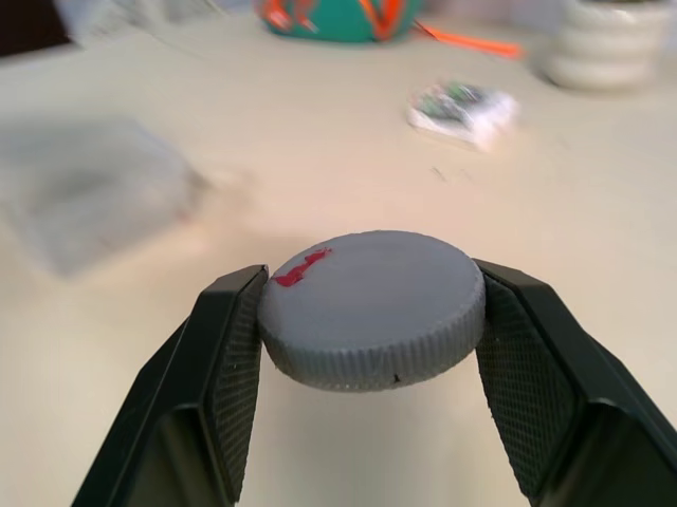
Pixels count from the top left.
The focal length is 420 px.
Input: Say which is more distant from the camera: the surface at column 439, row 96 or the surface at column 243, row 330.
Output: The surface at column 439, row 96.
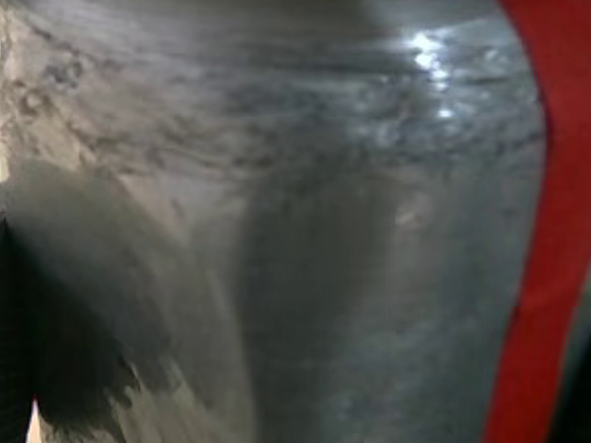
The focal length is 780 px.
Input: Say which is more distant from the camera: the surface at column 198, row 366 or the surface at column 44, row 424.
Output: The surface at column 44, row 424.
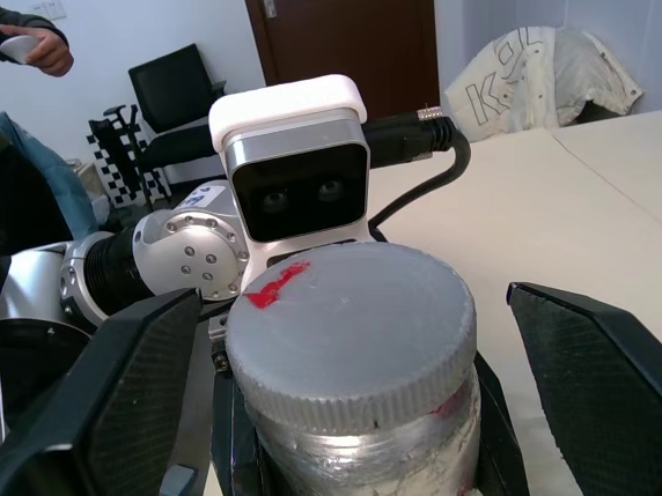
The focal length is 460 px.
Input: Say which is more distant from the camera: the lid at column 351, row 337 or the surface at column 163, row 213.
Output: The surface at column 163, row 213.
